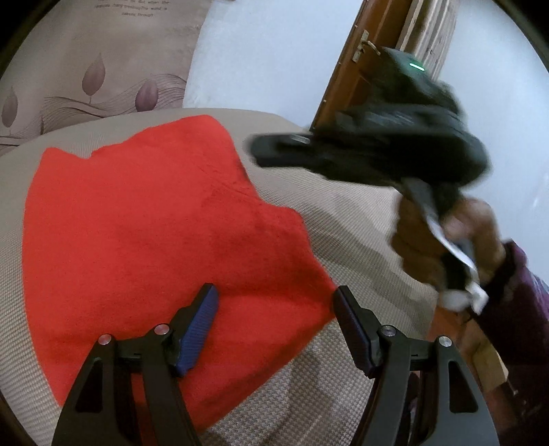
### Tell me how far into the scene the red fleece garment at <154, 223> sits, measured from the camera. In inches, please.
It's 4.4 in away.

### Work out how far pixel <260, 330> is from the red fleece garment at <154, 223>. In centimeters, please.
The distance is about 8.8 cm.

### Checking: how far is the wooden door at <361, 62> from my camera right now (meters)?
Estimated at 0.655 m.

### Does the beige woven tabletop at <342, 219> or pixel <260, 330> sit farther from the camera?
The beige woven tabletop at <342, 219> sits farther back.

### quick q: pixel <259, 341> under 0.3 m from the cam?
Yes.

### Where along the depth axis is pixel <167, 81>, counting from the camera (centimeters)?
About 34.6 cm from the camera.

